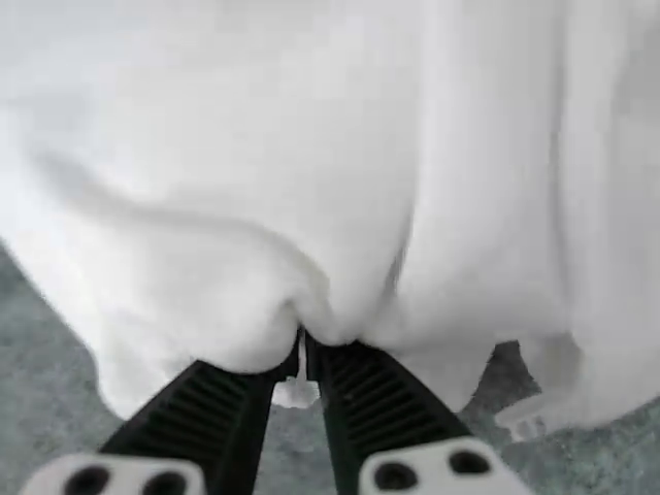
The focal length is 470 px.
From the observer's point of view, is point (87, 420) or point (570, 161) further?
point (87, 420)

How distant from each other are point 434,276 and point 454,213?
1.5 cm

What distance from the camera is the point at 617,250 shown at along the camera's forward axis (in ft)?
0.365

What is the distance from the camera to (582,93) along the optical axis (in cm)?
10.2

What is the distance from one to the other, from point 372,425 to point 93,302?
7.5 centimetres

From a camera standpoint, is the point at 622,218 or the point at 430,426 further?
the point at 622,218

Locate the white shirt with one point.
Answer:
(308, 185)

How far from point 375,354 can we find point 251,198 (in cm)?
4.6

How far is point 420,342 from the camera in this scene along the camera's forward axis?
114mm

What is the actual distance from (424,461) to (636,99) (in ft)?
0.296

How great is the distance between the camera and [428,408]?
9.0 centimetres

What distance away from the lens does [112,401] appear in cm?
12.7

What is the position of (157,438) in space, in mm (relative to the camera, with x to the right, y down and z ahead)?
(-28, 34, 83)

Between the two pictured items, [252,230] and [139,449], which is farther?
[252,230]

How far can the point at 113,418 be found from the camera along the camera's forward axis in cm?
13.5

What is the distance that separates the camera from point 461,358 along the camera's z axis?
0.400 ft

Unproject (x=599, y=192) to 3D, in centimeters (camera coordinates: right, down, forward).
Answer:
(6.4, -1.2, 10.7)

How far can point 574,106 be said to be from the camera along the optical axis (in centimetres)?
10.3
